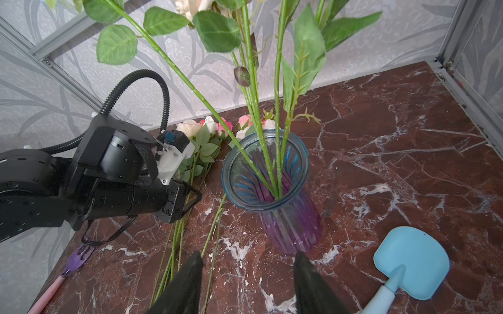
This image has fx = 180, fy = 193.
Input: Placing a thin print of this photo face down on a lightbox and looking down through the paper, which side would the light blue shovel appear on: right or left?
Output: left
Input: Is the light blue shovel closest to the left or right edge of the photo?
Output: right
Input: Which answer, left or right, is the mistaken side of the gripper where the vase sits in the camera view?
Output: left
